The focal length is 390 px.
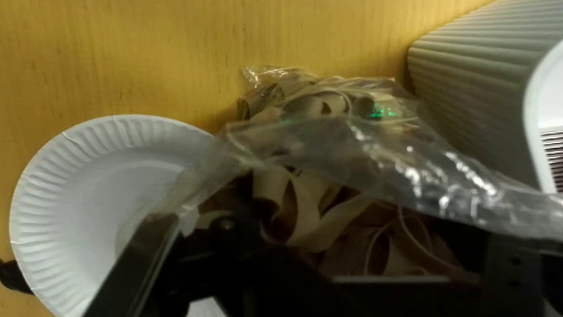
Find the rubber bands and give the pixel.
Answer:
(303,201)

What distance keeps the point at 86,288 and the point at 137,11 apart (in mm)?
246

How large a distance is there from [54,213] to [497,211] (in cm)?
33.0

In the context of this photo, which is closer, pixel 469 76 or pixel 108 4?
pixel 469 76

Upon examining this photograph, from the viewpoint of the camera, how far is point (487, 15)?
0.771 ft

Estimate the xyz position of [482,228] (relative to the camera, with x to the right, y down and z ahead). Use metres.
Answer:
(0.066, 0.023, 0.129)

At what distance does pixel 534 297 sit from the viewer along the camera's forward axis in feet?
0.27

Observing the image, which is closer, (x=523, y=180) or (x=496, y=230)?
(x=496, y=230)

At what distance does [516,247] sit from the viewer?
0.10m

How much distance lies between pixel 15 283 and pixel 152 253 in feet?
1.10

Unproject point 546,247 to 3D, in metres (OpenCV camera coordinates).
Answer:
(0.079, 0.027, 0.118)

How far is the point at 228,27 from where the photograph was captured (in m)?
0.28

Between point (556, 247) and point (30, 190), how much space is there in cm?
34.7

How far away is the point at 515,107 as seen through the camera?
14.5cm

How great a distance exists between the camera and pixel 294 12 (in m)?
0.28

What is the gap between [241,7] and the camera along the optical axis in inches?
11.01

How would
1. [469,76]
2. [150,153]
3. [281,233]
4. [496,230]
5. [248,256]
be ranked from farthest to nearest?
1. [150,153]
2. [469,76]
3. [281,233]
4. [496,230]
5. [248,256]

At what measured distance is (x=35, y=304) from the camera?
1.182 feet
